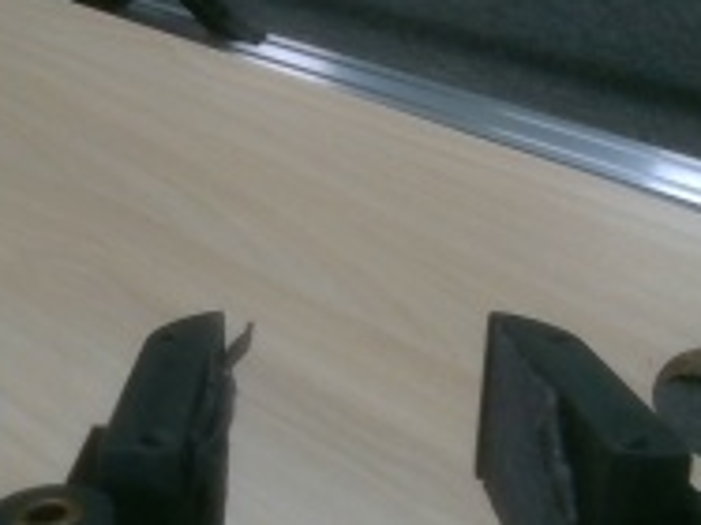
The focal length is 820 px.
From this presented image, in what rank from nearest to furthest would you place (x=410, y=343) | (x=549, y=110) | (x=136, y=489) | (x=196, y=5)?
(x=136, y=489) → (x=410, y=343) → (x=549, y=110) → (x=196, y=5)

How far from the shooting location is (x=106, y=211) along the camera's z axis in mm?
413

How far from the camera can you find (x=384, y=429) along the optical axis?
0.32 m

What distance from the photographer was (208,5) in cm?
155.0

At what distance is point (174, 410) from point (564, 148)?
1265 millimetres

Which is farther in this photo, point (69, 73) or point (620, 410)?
point (69, 73)

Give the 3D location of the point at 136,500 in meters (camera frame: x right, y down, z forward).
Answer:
(-0.019, 0.021, 0.070)

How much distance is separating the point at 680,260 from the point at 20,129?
0.35 meters

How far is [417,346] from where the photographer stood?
1.130 ft

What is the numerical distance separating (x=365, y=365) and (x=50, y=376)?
0.464 ft

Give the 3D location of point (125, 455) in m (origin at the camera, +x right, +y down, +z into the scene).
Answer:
(-0.020, 0.017, 0.070)

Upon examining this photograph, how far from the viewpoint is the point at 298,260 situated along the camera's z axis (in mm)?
380

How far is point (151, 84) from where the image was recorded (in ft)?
1.55

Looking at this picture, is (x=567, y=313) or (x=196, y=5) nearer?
(x=567, y=313)

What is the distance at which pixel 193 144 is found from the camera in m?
0.44

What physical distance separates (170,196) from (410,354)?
0.15 metres

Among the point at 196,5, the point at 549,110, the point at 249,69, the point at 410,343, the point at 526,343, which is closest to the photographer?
the point at 526,343

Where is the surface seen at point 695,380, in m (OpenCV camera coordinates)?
(0.133, 0.047, 0.326)

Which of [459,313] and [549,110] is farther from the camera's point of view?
[549,110]

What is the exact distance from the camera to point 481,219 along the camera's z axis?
1.258 ft

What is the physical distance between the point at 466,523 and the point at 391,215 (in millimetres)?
152

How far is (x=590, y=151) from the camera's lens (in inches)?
49.86

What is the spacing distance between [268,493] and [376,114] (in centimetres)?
21.3
